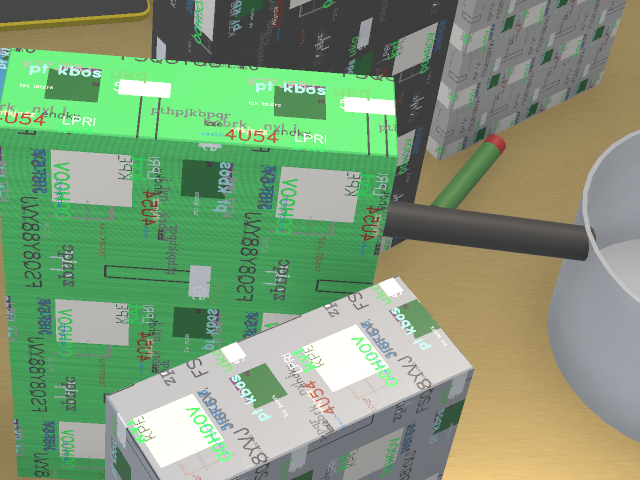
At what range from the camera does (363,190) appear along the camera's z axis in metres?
0.739

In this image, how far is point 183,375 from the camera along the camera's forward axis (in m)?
0.709

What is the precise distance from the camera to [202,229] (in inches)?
29.88

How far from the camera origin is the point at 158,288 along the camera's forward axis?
0.792m

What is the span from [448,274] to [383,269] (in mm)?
46

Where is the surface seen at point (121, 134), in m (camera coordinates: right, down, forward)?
(-0.092, -0.049, 0.712)

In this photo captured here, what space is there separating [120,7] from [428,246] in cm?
32.5

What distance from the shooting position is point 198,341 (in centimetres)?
82.4

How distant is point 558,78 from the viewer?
1.171 m

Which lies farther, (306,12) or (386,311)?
(306,12)

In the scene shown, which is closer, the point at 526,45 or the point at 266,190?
the point at 266,190

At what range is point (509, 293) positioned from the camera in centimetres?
106.0

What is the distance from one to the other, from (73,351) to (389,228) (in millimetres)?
203

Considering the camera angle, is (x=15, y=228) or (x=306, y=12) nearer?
(x=15, y=228)

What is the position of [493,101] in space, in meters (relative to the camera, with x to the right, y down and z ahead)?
(0.128, -0.102, 1.133)

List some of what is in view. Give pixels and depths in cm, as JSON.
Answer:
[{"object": "box", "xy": [171, 222], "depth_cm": 75.5}]

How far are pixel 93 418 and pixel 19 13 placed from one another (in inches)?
17.05

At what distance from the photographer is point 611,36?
118.0 centimetres
